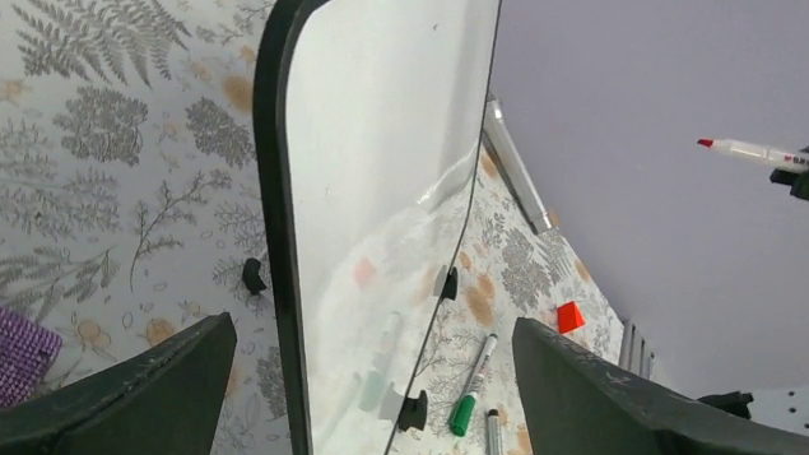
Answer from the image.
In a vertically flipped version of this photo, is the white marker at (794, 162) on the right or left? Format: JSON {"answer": "right"}
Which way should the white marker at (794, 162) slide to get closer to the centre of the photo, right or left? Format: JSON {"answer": "left"}
